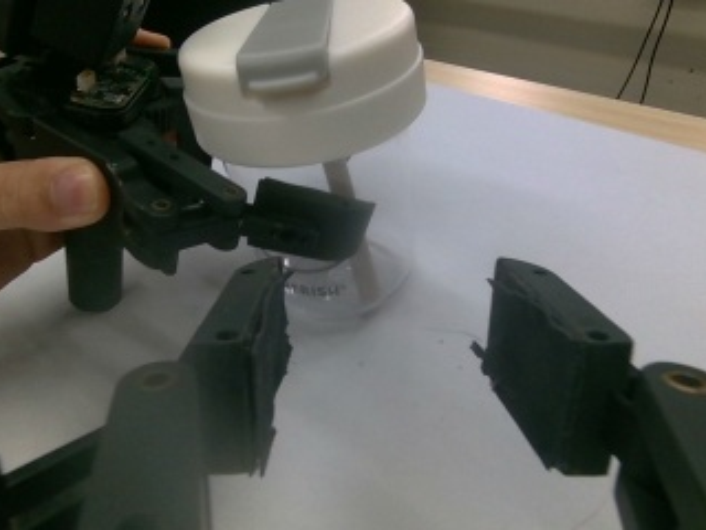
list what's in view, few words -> Lidded clear cup with straw, dark grippers, hand, white table, cables
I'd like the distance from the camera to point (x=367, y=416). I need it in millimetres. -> 177 mm
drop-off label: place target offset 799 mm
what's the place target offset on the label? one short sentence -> The place target offset is 799 mm.
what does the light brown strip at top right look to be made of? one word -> Wood
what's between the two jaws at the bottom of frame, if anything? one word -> Nothing
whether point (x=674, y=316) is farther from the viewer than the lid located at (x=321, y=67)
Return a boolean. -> True
